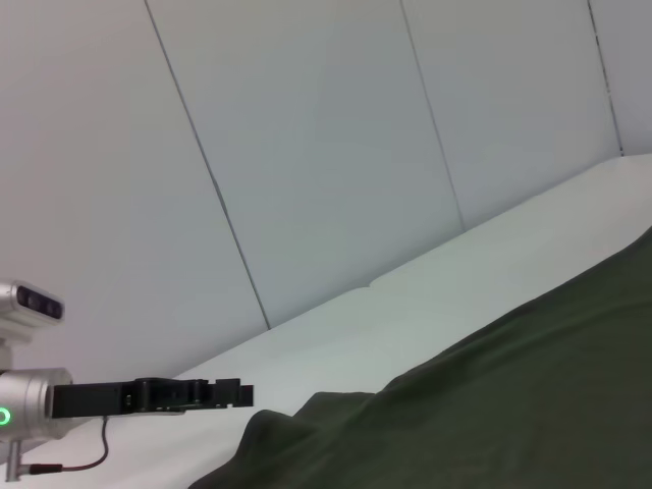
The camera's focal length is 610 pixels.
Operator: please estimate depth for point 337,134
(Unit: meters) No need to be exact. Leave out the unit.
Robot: 0.96
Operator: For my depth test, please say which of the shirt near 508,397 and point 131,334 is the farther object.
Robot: point 131,334
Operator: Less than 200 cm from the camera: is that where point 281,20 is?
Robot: Yep
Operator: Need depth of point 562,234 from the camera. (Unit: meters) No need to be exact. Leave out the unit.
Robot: 0.86
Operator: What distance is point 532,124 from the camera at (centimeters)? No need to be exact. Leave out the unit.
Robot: 112
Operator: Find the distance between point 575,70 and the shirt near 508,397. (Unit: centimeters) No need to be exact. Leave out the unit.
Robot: 84
